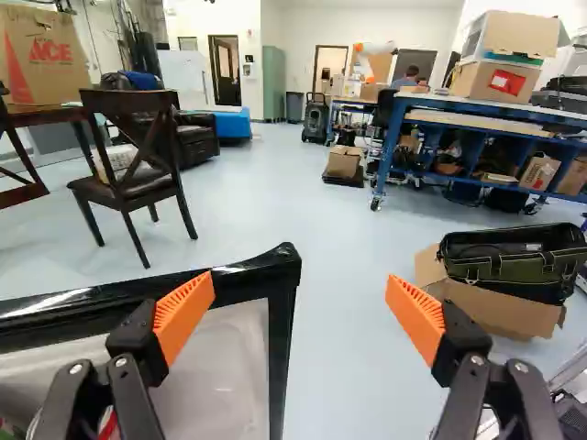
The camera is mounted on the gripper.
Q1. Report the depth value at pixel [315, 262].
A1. 143 cm

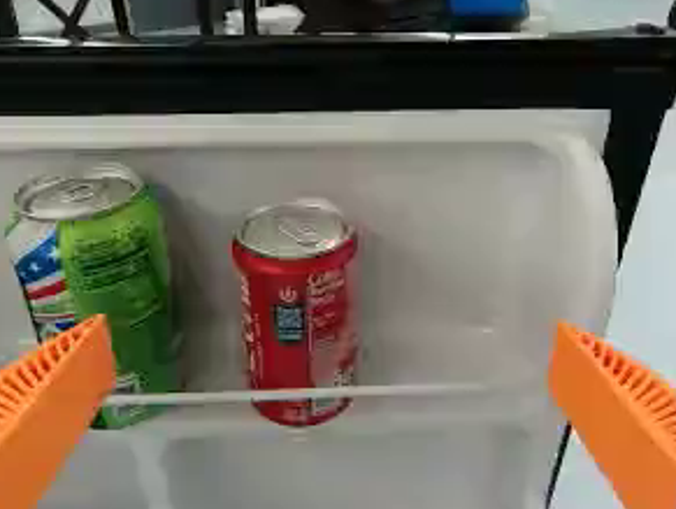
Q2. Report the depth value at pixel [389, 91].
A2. 25 cm

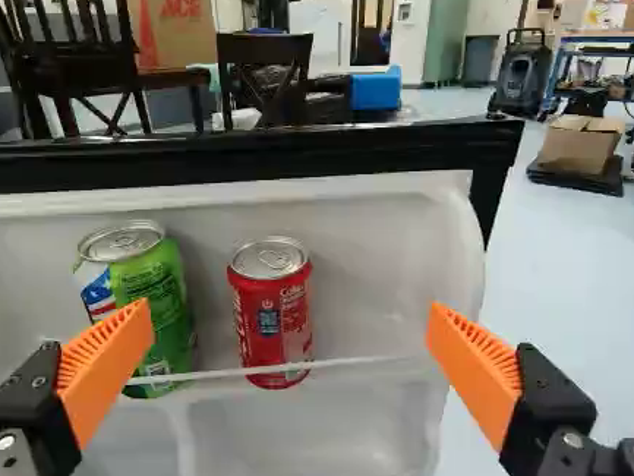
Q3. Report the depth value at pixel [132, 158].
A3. 23 cm

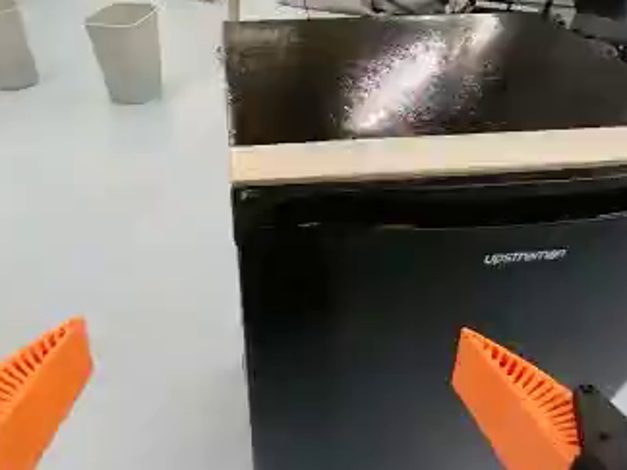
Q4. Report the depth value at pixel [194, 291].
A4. 126 cm

